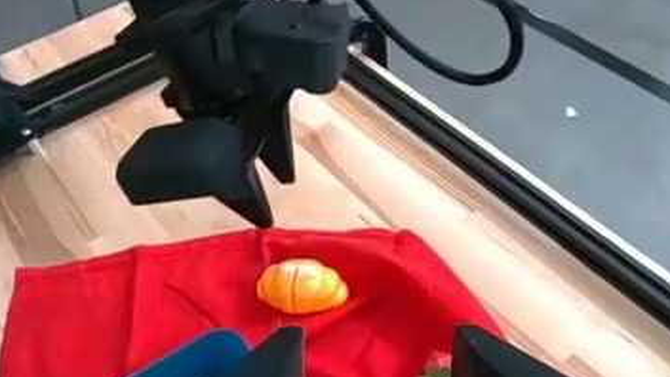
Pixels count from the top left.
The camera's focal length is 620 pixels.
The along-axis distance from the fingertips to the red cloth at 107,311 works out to 36.1 cm.
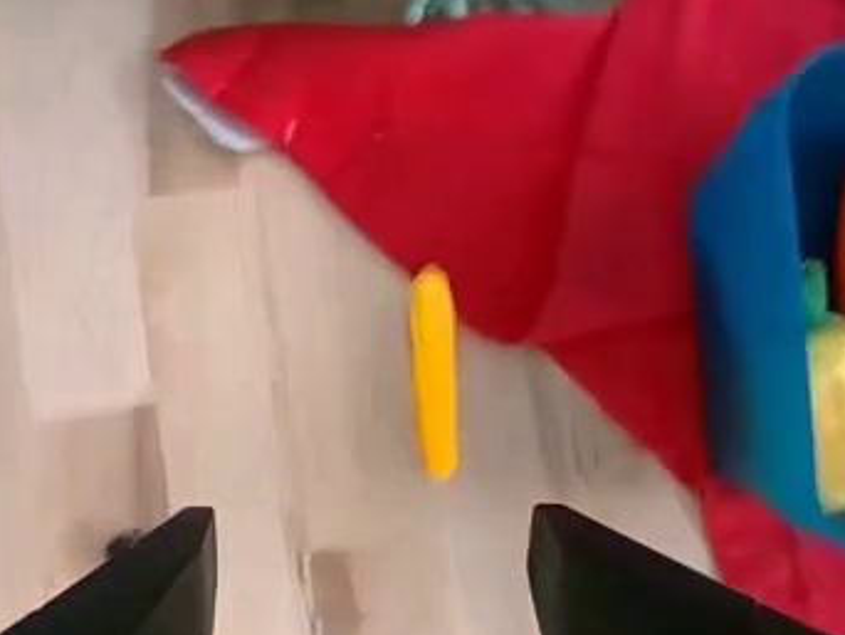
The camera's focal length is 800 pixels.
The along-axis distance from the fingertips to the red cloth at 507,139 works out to 17.1 cm.
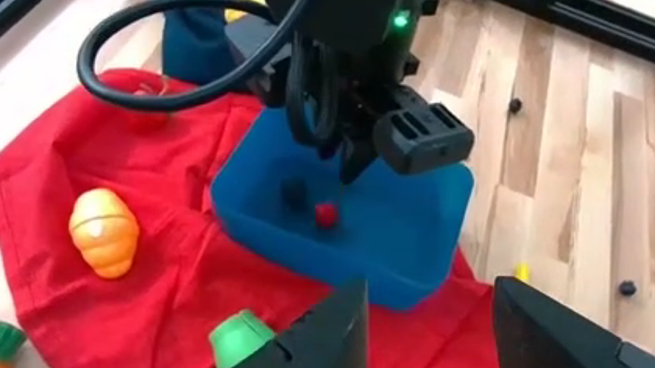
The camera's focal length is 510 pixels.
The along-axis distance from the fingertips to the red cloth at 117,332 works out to 21.6 cm.
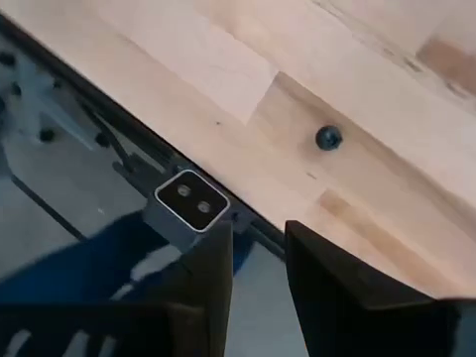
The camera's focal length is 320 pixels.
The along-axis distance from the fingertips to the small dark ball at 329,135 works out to 9.0 cm.
